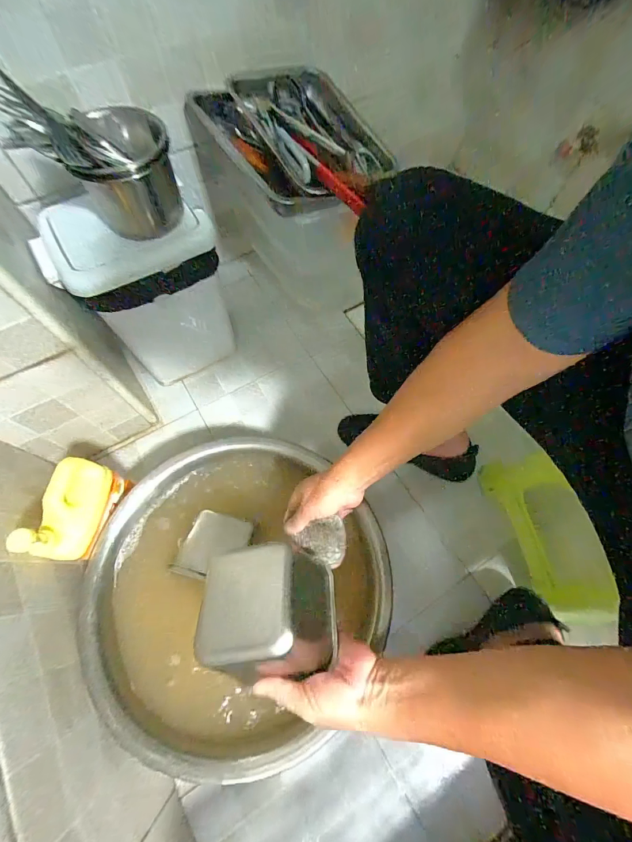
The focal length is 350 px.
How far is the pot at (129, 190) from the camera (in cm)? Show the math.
Opposite edges: (125, 105), (126, 239)
Actual span ≈ 19.8 cm
Apparent span = √((126 − 125)² + (239 − 105)²) = 134 px
Distance = focal length × actual span ÷ apparent span = 350 × 19.8 ÷ 134 = 51.7 cm
